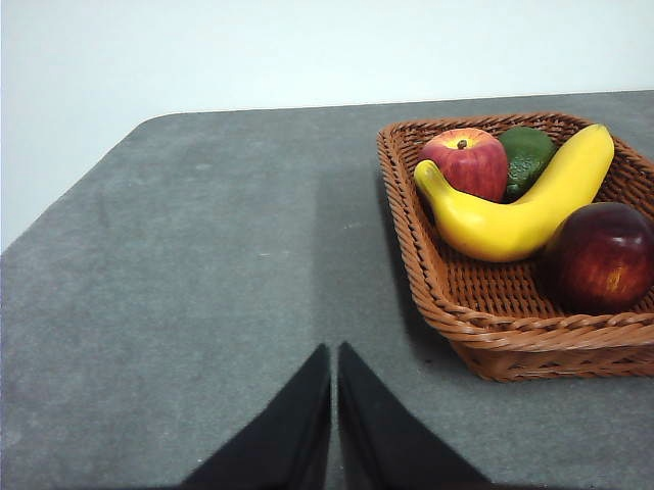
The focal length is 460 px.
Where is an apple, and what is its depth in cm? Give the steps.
Location: (468, 155)
Endpoints: (425, 145), (507, 172)
Size in the image = √((507 - 425)² + (172 - 145)²) = 86 px
Real size ≈ 6.4 cm
Depth = focal length · real size / size in the image = 460 · 6.4 / 86 = 34.2 cm
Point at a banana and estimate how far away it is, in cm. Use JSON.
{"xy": [492, 232], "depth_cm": 29.8}
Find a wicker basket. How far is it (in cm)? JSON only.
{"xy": [512, 336], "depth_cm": 20.3}
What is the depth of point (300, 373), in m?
0.104
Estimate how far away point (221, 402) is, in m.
0.253
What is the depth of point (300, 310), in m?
0.312
